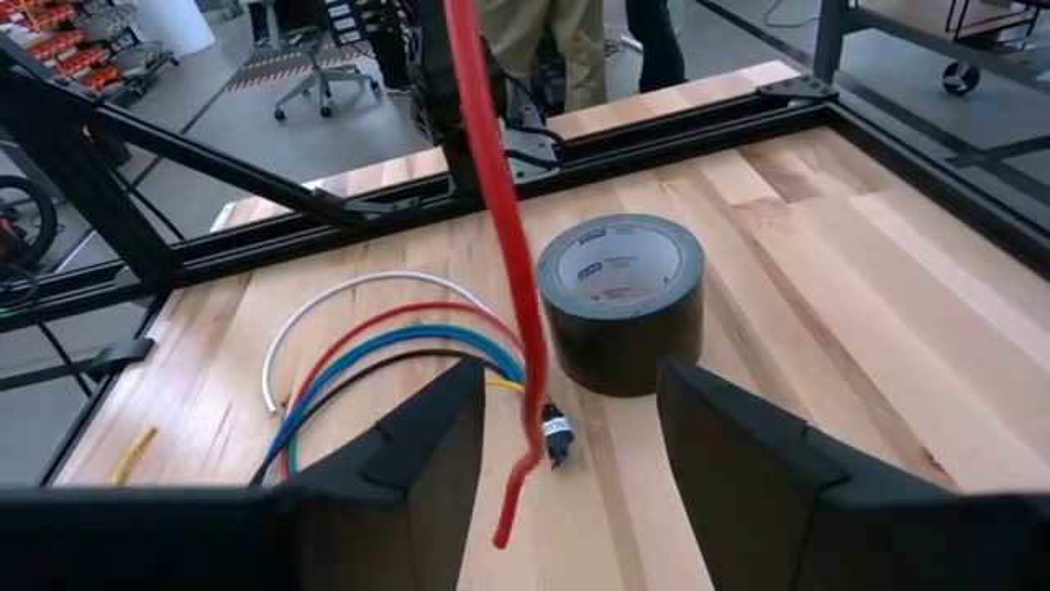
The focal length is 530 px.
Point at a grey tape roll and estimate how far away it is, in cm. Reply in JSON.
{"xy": [620, 268], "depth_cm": 37.9}
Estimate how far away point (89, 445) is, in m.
0.42
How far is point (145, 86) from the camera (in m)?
4.64
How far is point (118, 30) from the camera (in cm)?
466.8
